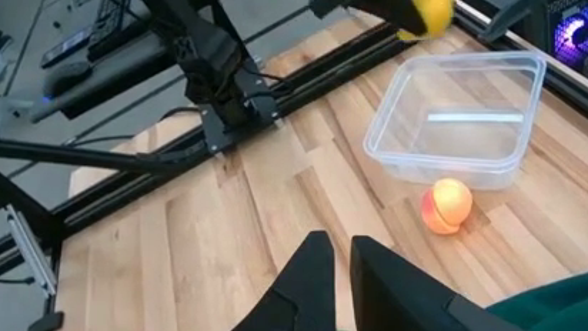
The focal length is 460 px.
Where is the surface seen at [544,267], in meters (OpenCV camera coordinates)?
(0.232, 0.095, 0.427)

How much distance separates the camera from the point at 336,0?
1.207ft

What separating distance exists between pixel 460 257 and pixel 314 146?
0.891 ft

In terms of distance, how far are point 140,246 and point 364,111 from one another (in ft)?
1.257

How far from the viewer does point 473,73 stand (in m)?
0.595

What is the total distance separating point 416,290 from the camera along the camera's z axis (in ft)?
0.251

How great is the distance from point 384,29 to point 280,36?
1.954 metres

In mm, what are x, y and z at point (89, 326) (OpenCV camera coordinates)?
(-275, 216, 611)

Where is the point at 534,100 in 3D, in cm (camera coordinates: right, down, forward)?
(24.6, -6.6, 47.5)

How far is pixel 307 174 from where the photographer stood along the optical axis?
63.4cm

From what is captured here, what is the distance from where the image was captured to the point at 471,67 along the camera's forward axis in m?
0.569

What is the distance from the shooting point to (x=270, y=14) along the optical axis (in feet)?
9.323

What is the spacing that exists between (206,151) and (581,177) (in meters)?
0.516

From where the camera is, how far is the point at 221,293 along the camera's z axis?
1.829 ft

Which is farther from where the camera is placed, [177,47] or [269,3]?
[269,3]

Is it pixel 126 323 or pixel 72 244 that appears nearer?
pixel 126 323

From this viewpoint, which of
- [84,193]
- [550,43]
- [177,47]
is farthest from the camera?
[84,193]

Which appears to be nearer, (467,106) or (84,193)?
(467,106)

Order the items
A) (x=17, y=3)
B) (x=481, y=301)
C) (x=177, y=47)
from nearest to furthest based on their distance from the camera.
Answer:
(x=481, y=301) → (x=177, y=47) → (x=17, y=3)

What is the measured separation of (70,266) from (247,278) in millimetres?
331

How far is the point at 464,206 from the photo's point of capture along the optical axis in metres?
0.469

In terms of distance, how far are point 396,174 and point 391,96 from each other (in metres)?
0.097

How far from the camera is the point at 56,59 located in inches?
45.29
